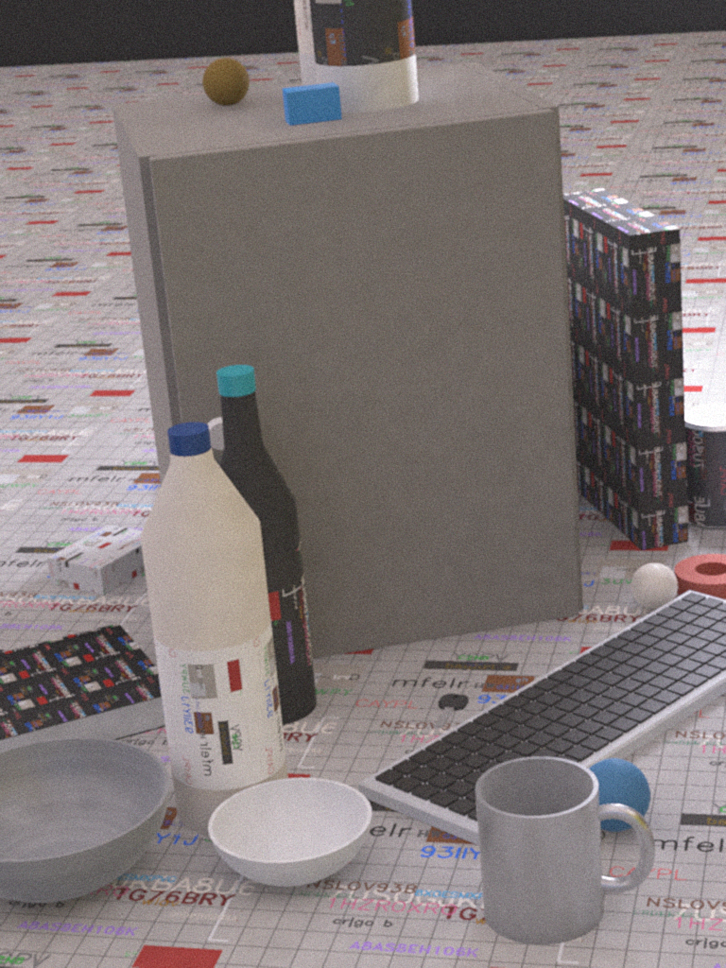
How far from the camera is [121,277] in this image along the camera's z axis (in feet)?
10.247

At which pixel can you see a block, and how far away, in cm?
[312, 104], 166.9 cm

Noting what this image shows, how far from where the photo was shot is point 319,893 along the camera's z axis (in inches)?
55.27

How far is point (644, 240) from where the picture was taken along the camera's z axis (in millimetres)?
1824

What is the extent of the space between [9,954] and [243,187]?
24.92 inches

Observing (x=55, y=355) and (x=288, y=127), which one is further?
(x=55, y=355)

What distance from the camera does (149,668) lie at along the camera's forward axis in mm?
1706

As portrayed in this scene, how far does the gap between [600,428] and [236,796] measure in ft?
2.233

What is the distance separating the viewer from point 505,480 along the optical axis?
173.9 cm

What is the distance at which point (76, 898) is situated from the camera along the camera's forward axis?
1425mm

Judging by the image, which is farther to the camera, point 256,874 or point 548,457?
point 548,457

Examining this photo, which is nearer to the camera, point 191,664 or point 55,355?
point 191,664

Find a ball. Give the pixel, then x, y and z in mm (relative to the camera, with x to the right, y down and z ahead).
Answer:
(226, 81), at (-122, -360, 1765)

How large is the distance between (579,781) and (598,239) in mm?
706

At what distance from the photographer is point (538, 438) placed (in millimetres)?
1731

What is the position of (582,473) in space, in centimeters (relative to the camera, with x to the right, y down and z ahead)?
(23.0, -1.1, 206.3)

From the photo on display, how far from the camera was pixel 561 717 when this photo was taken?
1.589 meters

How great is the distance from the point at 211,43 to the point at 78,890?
4163mm

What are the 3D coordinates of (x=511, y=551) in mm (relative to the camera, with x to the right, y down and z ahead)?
(133, 60, 1763)
